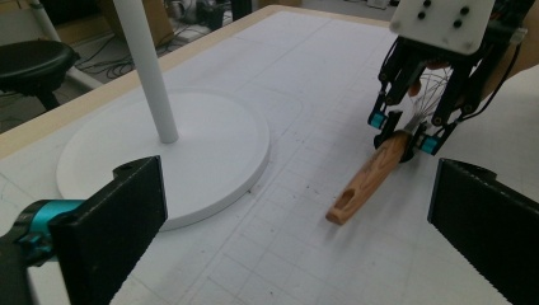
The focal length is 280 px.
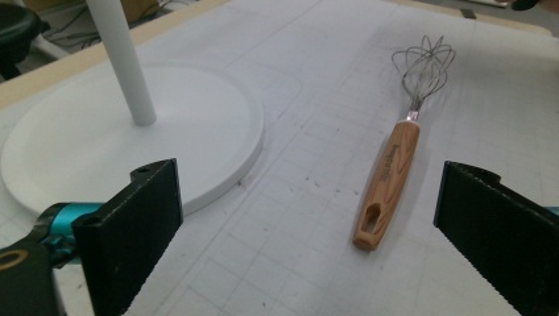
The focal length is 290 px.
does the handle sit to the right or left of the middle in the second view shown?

right

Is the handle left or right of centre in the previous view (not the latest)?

right

